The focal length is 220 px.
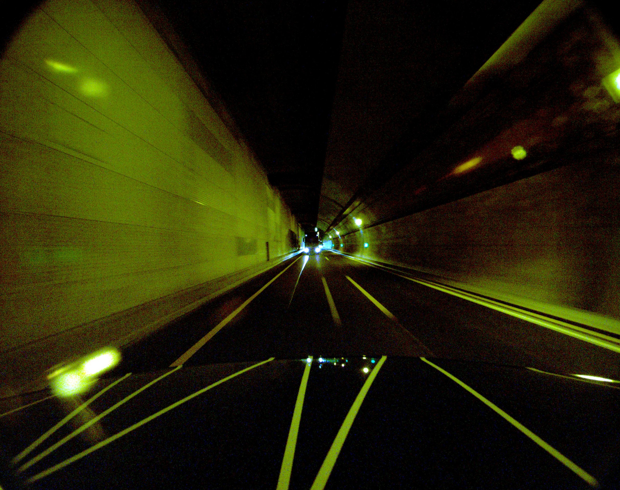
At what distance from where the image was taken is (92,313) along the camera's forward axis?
12.2ft

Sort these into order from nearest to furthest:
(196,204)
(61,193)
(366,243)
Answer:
(61,193)
(196,204)
(366,243)

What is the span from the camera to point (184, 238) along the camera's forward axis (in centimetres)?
650

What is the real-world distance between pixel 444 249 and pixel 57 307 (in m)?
11.2

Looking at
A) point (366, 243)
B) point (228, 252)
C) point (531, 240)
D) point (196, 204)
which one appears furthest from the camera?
point (366, 243)

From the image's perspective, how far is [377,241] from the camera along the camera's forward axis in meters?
18.9

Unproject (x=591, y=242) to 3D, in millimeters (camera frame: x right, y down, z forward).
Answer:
(5614, -107, 4362)

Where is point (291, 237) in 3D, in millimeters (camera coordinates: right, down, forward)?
(-3412, -1738, 38514)

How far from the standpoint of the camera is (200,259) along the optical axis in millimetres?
7364

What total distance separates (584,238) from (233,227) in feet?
36.8

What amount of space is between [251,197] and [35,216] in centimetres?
1145

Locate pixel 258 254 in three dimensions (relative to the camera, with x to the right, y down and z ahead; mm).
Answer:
(-3656, 487, 15199)

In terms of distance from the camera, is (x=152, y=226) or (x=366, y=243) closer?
(x=152, y=226)

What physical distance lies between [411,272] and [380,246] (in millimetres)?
6558

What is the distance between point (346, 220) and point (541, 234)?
76.9 feet

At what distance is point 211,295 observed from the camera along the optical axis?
6471mm

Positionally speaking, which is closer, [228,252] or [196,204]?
[196,204]

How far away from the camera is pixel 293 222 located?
41.9m

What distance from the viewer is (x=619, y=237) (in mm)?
3957

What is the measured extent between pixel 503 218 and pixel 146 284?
31.3 feet

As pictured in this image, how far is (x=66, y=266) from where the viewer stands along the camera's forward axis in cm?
338

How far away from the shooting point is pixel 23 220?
9.51ft

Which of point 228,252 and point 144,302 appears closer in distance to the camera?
point 144,302
